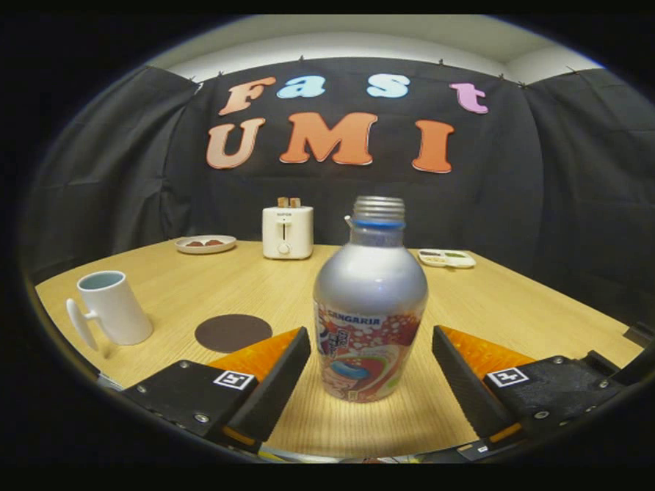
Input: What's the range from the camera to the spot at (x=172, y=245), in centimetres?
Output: 70.2
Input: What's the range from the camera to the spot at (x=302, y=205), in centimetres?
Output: 90.6
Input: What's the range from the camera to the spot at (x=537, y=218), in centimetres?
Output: 71.7
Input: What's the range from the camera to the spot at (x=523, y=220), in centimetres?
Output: 74.1
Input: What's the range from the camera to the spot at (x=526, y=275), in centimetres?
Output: 77.7
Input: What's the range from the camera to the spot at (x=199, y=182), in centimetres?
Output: 92.3
